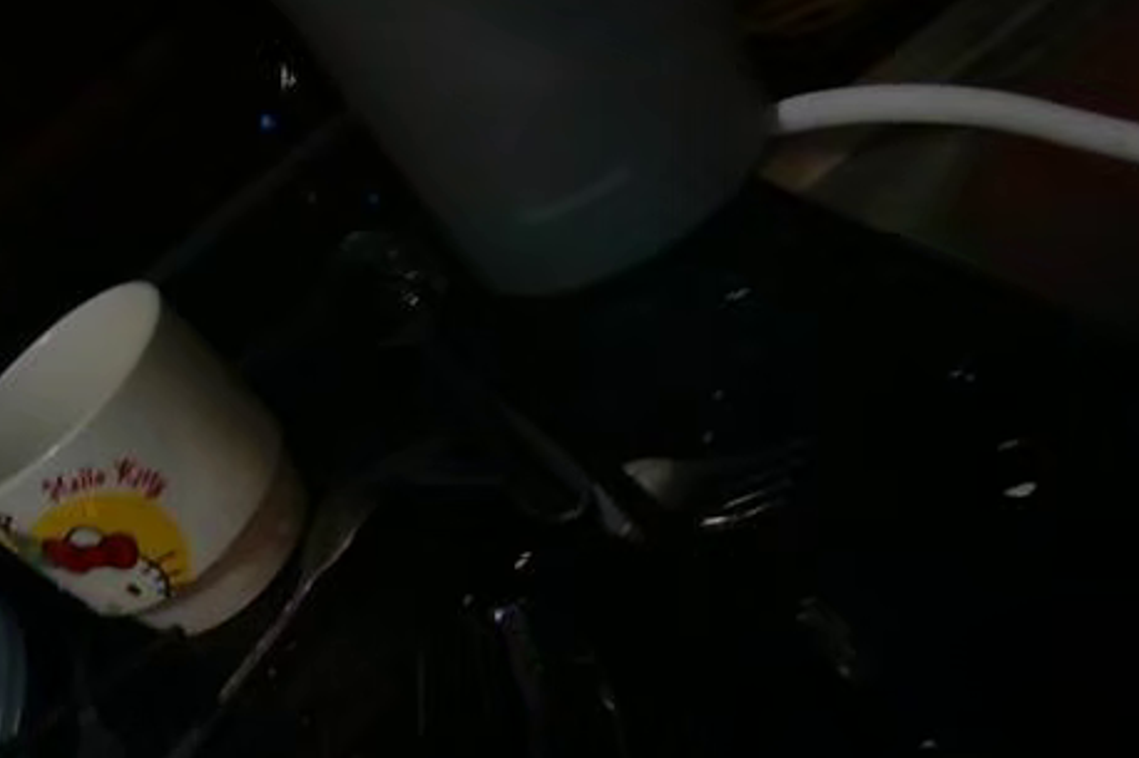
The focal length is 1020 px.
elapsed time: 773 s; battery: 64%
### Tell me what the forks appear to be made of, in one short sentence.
The forks appear to be made of shiny metal.

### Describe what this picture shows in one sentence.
A very dark view shows a white Hello Kitty cup on the left, some metal cutlery including forks on a black surface, a large grey rounded object at the top, and a white cable-like strip at the upper right.

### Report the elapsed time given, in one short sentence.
The elapsed time is 773 s.

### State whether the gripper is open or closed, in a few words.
Can't tell; no jaws clearly visible.

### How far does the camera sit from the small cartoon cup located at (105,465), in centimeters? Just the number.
27.1

